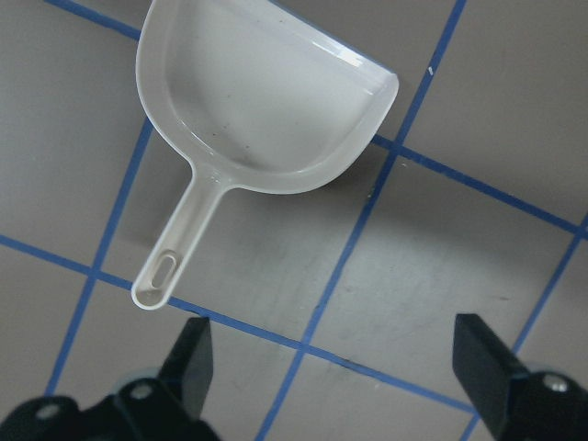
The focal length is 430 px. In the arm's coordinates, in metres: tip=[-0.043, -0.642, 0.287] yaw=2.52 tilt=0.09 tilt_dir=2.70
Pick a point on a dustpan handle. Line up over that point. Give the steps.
Dustpan handle: at (158, 277)
Going straight down, the gripper lands at: (294, 203)
Offset right in the picture ≈ -0.126 m
Offset up in the picture ≈ -0.054 m
Picture right, in the arm's axes = (cos(yaw), sin(yaw)) = (cos(2.52), sin(2.52)) = (-0.813, 0.582)
Picture up, in the arm's axes = (-sin(yaw), cos(yaw)) = (-0.582, -0.813)
Move = offset right · picture right + offset up · picture up = -0.126 · (-0.813, 0.582) + (-0.054) · (-0.582, -0.813) = (0.134, -0.029) m
Target = tip + move = (-0.043, -0.642) + (0.134, -0.029) = (0.091, -0.671) m
Length of the move = √(0.134² + (-0.029)²) = 0.137 m
Lined up before moving (within 0.02 m)? 0.137 ≥ 0.02, so no
